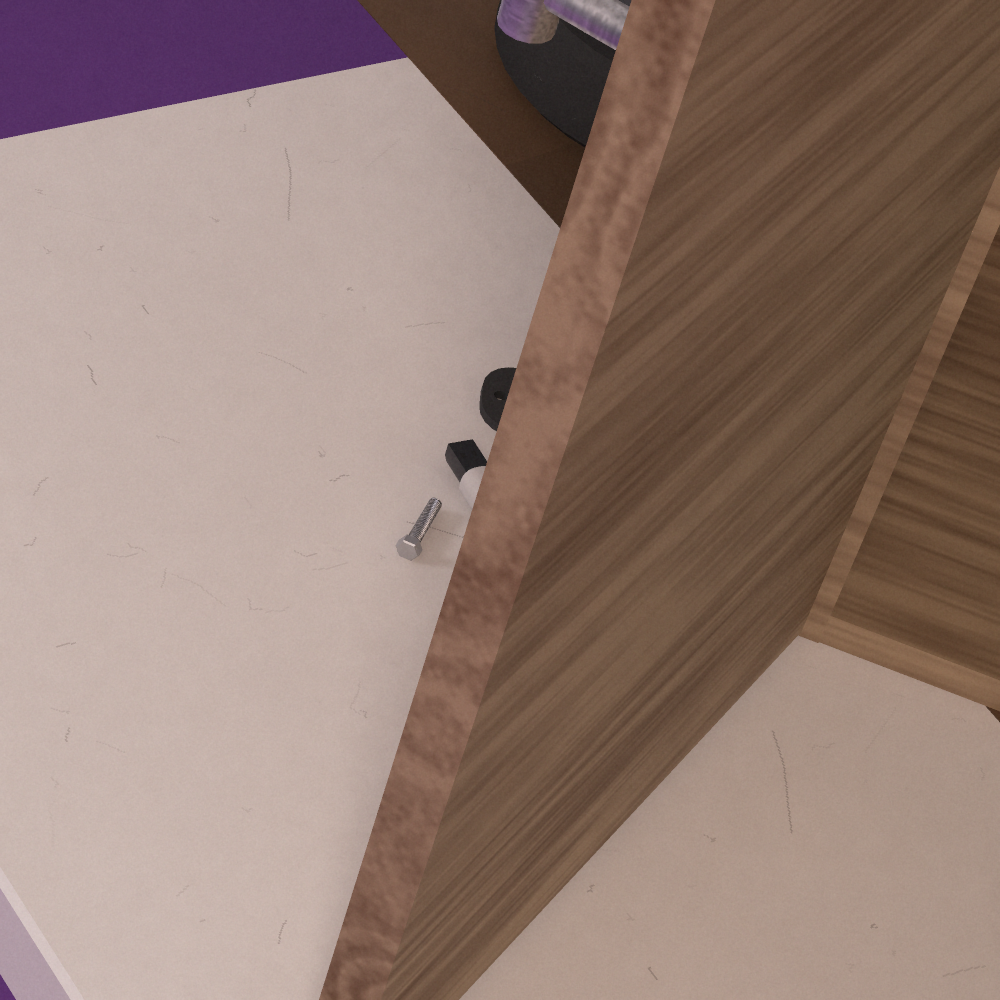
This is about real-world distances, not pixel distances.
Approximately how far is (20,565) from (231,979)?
0.464 feet

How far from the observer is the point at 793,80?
1.885 ft

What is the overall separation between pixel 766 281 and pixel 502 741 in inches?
4.34

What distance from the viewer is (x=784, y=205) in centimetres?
61.7

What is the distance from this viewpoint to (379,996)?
689mm

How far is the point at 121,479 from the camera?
0.864 m

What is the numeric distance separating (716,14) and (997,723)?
40.0 centimetres

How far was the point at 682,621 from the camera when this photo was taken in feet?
2.432

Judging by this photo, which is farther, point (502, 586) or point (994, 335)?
point (994, 335)

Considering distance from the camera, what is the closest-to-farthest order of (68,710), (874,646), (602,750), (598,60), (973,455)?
(602,750) < (68,710) < (874,646) < (973,455) < (598,60)

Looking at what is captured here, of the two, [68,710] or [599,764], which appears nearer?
[599,764]

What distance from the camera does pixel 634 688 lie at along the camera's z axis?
736 mm

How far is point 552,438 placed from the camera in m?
0.579

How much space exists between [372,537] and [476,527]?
0.891 feet

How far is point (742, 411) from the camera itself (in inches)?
26.73

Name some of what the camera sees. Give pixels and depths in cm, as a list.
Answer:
- bolt [418, 531]: 87.0 cm

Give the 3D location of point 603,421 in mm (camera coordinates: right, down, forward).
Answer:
(19, -15, 590)

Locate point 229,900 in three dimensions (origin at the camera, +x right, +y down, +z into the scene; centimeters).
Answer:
(-6.6, 9.7, 76.7)
